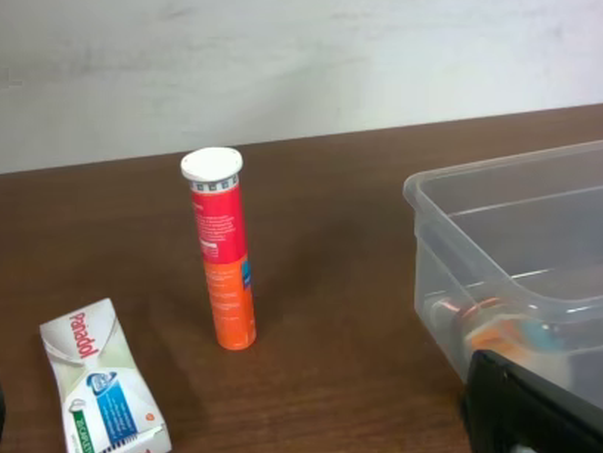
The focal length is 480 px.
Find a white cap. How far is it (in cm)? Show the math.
Position in the image: (211, 164)
Edge pixels: (182, 165), (241, 165)
Size in the image = 241 - 182 = 59 px
Actual size ~ 3.3 cm
Distance from the camera = focal length * actual size / size in the image = 480 * 3.3 / 59 = 26.8 cm
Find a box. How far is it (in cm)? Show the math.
Position in the image: (112, 421)
Edge pixels: (61, 408), (141, 376)
Size in the image = sqrt((141 - 61)**2 + (408 - 376)**2) = 86 px
Actual size ~ 4.5 cm
Distance from the camera = focal length * actual size / size in the image = 480 * 4.5 / 86 = 25.1 cm
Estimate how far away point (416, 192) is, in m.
0.289
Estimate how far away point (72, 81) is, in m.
0.591
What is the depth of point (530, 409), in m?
0.075
